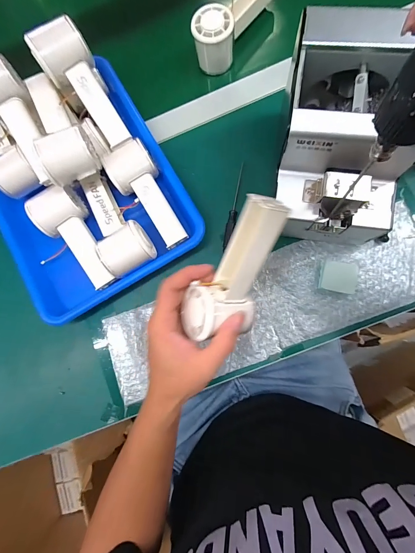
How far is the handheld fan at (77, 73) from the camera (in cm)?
37.0
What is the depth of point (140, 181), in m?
0.350
